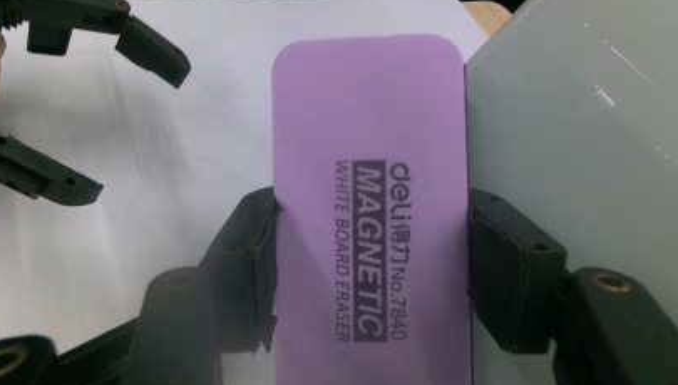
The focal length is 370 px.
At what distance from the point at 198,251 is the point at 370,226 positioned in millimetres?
169

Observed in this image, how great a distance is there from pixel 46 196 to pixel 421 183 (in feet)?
0.53

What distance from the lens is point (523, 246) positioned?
6.7 cm

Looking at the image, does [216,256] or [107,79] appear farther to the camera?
[107,79]

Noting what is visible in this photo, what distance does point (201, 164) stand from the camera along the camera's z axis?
254mm

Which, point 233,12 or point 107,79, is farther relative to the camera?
point 233,12

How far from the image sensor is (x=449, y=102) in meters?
0.08

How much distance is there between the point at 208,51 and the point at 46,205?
172mm

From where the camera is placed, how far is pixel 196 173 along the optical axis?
249 mm

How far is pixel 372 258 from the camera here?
84mm

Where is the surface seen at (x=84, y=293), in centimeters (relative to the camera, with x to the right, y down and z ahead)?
(-14.0, 5.6, 19.8)

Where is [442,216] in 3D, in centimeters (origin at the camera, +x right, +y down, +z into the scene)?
(2.4, 0.6, 8.3)

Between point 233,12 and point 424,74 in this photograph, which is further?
point 233,12

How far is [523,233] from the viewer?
7.2cm

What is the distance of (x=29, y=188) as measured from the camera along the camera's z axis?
5.83 inches

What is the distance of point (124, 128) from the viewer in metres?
0.26

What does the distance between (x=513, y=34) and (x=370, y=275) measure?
7.1 cm
